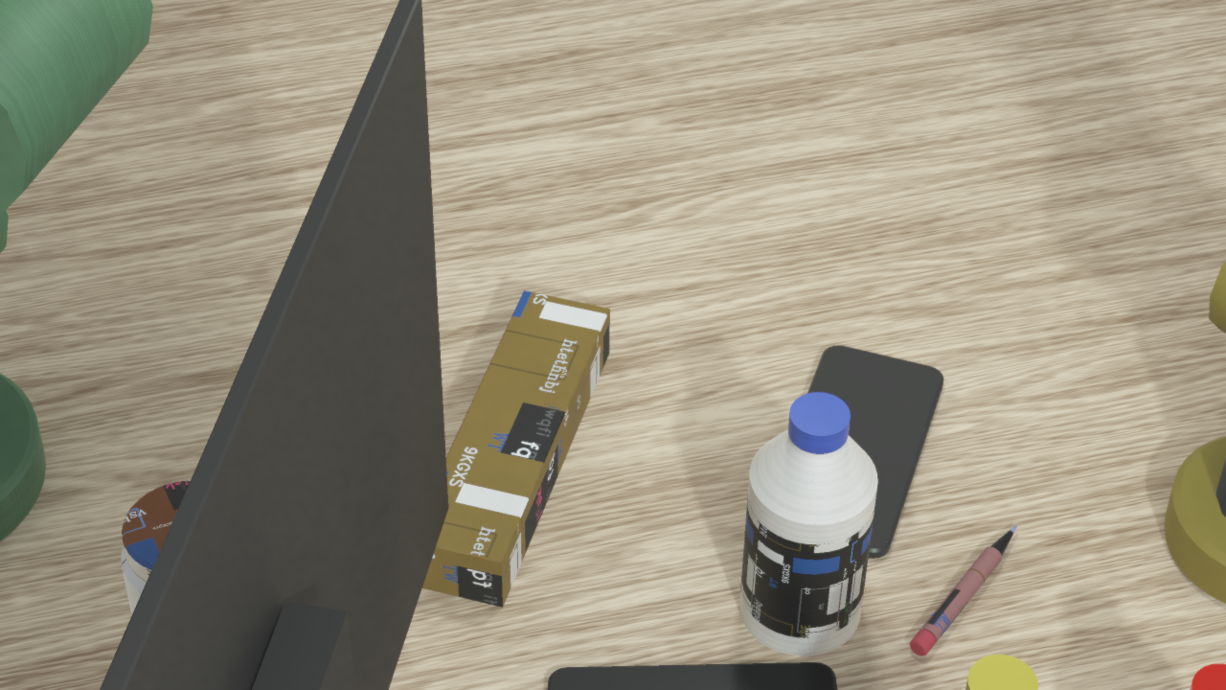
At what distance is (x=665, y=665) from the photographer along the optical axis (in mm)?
1286

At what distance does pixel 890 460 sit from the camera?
4.560 ft

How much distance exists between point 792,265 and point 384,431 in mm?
475

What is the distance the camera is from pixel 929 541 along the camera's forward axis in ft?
4.456

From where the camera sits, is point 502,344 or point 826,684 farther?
point 502,344

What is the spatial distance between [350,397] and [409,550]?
184 mm

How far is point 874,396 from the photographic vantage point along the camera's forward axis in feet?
4.677

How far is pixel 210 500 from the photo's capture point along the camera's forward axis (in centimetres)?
84.6

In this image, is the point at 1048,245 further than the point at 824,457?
Yes

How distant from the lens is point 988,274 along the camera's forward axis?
1512 millimetres

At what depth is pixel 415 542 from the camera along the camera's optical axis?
1204 millimetres

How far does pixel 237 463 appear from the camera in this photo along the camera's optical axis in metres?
0.872

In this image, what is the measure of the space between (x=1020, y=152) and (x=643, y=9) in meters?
0.285

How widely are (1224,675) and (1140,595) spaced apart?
7.98 inches

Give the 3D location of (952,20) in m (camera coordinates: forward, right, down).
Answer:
(1.694, 0.233, -0.222)

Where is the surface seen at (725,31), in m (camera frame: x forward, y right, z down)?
(1.682, 0.077, -0.214)

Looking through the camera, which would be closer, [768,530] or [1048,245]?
[768,530]

